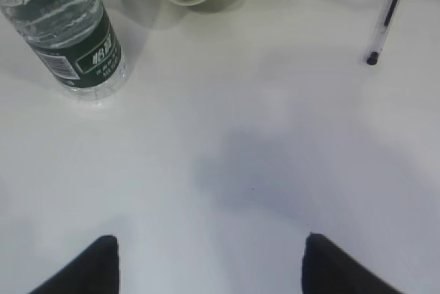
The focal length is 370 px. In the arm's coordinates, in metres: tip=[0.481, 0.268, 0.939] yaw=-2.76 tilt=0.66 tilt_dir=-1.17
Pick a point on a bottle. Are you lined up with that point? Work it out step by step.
Bottle: pixel (64, 37)
Going straight down, the gripper lands at: (210, 270)
Offset right in the image ≈ -0.092 m
Offset up in the image ≈ 0.138 m
Image right, in the arm's axes = (cos(yaw), sin(yaw)) = (cos(-2.76), sin(-2.76)) = (-0.928, -0.372)
Image up, in the arm's axes = (-sin(yaw), cos(yaw)) = (0.372, -0.928)
Move = offset right * image right + offset up * image up = -0.092 * (-0.928, -0.372) + 0.138 * (0.372, -0.928) = (0.137, -0.094) m
New position = tip + move = (0.481, 0.268) + (0.137, -0.094) = (0.618, 0.174) m
Distance to move = sqrt(0.137^2 + (-0.094)^2) = 0.166 m
Lined up (within 0.02 m)? 0.166 >= 0.02, so no
